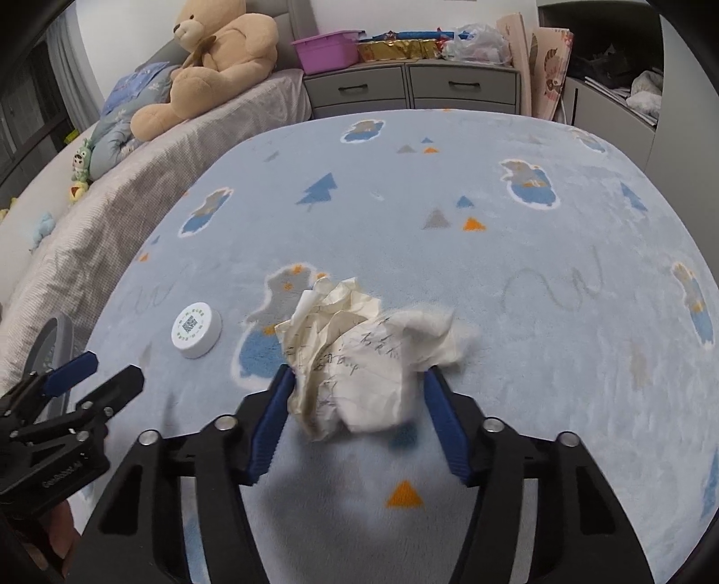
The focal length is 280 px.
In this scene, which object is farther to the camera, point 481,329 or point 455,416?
point 481,329

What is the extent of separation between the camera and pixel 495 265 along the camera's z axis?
0.158m

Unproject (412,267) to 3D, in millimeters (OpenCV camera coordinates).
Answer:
(33, -21, 168)

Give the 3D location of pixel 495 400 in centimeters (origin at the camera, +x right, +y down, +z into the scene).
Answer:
(6.4, 4.7, 11.3)

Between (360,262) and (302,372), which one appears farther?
(360,262)

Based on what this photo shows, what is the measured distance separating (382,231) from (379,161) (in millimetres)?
113

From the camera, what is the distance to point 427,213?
19.6 cm

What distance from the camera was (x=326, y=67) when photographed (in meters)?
0.874

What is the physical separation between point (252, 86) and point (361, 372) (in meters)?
1.177

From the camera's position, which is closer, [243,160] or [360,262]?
[360,262]

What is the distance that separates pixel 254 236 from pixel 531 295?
214 millimetres

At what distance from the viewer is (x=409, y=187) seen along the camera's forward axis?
220 mm

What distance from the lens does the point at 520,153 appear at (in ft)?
0.778

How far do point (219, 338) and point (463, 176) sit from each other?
0.239 metres

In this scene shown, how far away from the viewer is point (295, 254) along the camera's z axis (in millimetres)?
195

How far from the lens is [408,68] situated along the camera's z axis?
0.812m

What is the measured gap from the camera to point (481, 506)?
46 millimetres

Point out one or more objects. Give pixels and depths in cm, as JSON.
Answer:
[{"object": "crumpled paper", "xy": [359, 351], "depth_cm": 10.4}]
